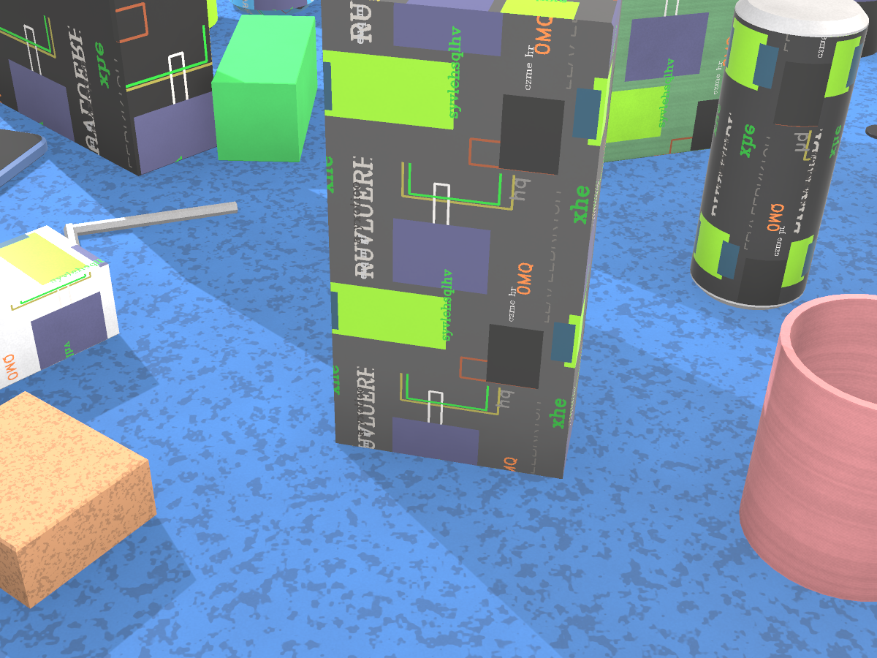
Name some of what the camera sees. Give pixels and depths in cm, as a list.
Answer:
- block (266, 89): 60.9 cm
- box (62, 497): 36.6 cm

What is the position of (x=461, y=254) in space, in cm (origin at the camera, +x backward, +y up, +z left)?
(-37.4, 2.5, -0.8)

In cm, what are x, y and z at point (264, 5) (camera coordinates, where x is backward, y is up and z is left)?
(-82.5, 23.4, 12.6)

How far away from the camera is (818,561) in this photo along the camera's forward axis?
36.9 centimetres

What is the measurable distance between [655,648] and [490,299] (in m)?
0.123

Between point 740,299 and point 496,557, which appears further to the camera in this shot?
point 740,299

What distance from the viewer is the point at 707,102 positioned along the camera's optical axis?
64.2 cm

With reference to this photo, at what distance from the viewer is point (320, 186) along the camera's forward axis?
1.999 feet

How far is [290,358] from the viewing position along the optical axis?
0.478 meters

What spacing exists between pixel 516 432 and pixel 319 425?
0.081 m

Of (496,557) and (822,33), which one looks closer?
(496,557)

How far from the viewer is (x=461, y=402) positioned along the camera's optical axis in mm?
408

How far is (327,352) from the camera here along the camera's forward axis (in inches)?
18.99

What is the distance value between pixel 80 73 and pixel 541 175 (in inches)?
13.89

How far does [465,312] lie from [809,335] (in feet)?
0.384

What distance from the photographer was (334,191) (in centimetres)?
37.2

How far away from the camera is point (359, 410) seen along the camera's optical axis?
1.378ft

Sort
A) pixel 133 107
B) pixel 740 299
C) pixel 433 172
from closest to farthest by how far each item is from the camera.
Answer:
pixel 433 172
pixel 740 299
pixel 133 107
